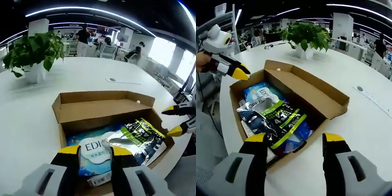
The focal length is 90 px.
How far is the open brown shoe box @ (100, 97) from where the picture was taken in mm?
around 346 millimetres
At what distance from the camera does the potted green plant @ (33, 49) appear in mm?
around 229 millimetres
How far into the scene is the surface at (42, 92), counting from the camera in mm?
around 351 millimetres
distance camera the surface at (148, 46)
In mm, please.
around 3788 millimetres
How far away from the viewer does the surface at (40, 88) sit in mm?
around 376 millimetres
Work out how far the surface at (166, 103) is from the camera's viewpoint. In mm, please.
around 504 millimetres
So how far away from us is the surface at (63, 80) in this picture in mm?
around 457 millimetres
